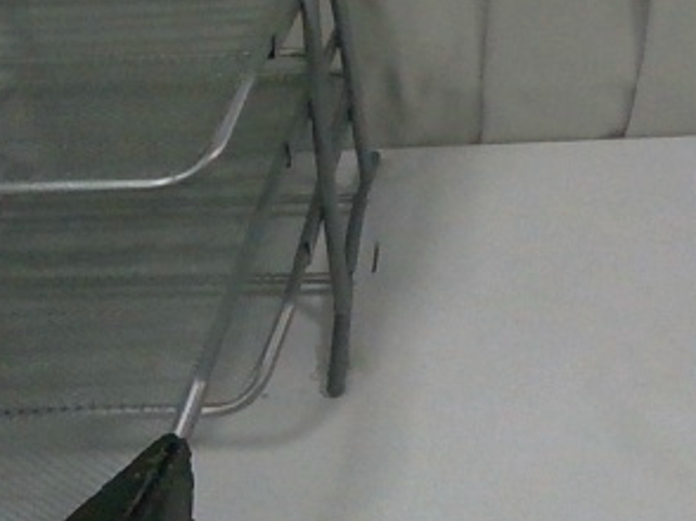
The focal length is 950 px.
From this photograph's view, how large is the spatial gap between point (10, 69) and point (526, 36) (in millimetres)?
348

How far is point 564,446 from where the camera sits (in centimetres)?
46.5

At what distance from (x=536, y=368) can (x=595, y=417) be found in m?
0.049

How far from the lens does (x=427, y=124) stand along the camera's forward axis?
28.95 inches

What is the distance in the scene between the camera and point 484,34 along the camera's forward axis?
684 millimetres

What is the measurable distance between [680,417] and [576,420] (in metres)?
0.054

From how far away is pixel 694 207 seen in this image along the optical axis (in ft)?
2.100

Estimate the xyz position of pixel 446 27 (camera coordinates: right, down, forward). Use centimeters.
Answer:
(7.3, -17.1, 68.4)

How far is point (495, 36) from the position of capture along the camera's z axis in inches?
26.80

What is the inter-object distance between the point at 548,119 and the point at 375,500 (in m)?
0.380

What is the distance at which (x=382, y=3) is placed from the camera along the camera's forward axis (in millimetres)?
678

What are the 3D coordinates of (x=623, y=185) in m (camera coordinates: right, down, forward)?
(0.202, -0.055, 0.671)

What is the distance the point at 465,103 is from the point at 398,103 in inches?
2.01

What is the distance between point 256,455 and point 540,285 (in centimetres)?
20.8

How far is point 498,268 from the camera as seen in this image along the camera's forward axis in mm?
601

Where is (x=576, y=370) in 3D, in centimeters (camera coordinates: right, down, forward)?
(12.6, 6.1, 51.2)

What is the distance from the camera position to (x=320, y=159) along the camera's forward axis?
0.525 m

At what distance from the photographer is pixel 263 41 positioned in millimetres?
431
